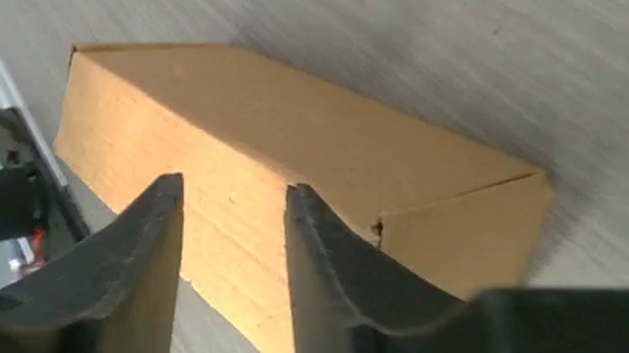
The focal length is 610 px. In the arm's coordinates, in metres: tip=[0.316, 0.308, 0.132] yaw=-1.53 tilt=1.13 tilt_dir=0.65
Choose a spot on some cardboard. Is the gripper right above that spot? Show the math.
Cardboard: pixel (249, 125)
Going straight down, the gripper lands at: (359, 174)
Gap right in the image ≈ -0.041 m
Gap up in the image ≈ 0.013 m
Image right, in the arm's axes = (cos(yaw), sin(yaw)) = (cos(-1.53), sin(-1.53)) = (0.041, -0.999)
Image up, in the arm's axes = (-sin(yaw), cos(yaw)) = (0.999, 0.041)
Move = gap right × image right + gap up × image up = -0.041 × (0.041, -0.999) + 0.013 × (0.999, 0.041) = (0.011, 0.041) m
Goal = tip + move = (0.316, 0.308) + (0.011, 0.041) = (0.327, 0.349) m
Distance to move = √(0.011² + 0.041²) = 0.042 m
Lined up (within 0.02 m)? 0.042 ≥ 0.02, so no
